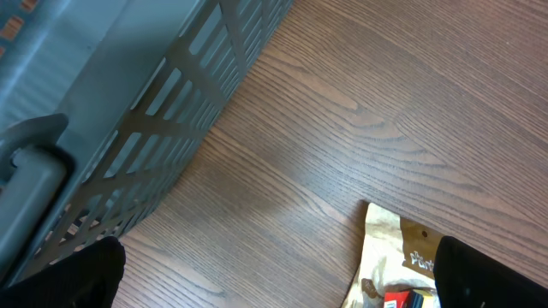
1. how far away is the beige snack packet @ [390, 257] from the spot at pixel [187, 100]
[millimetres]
260 millimetres
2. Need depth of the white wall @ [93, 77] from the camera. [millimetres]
not in frame
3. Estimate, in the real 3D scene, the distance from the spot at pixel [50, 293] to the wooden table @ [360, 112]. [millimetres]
333 millimetres
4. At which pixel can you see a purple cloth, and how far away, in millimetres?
not found
